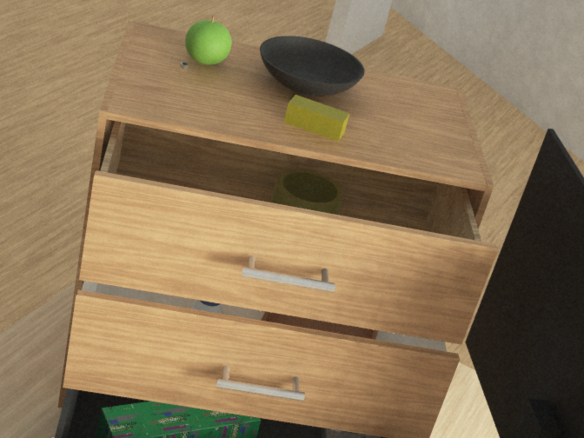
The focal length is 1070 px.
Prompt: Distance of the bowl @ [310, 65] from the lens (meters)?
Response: 1.50 meters

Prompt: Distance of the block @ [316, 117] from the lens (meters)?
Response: 1.33 meters

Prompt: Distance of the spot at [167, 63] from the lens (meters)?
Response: 1.42 meters

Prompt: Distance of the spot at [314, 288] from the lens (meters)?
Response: 1.21 meters

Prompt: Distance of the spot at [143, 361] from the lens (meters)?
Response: 1.29 meters

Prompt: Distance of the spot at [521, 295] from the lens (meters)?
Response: 1.43 meters

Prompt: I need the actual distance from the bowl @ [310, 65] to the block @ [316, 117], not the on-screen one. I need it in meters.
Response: 0.19 meters

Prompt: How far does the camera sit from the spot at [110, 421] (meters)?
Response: 1.40 meters

